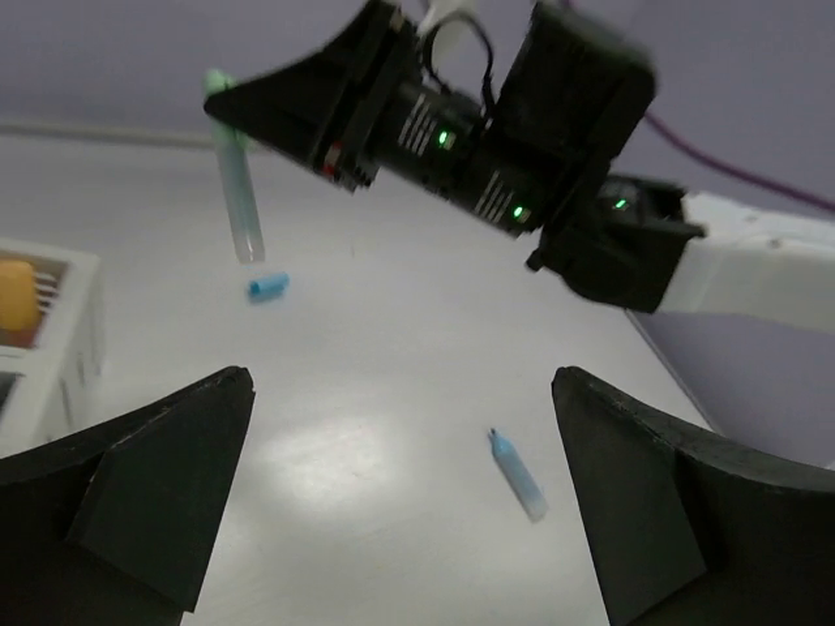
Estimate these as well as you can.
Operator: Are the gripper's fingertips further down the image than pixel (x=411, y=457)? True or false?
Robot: false
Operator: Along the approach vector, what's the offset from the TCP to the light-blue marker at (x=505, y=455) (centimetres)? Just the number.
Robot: 15
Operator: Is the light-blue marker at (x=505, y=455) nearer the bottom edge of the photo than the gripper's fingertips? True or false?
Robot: true
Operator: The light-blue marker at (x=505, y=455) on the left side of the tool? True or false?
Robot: false
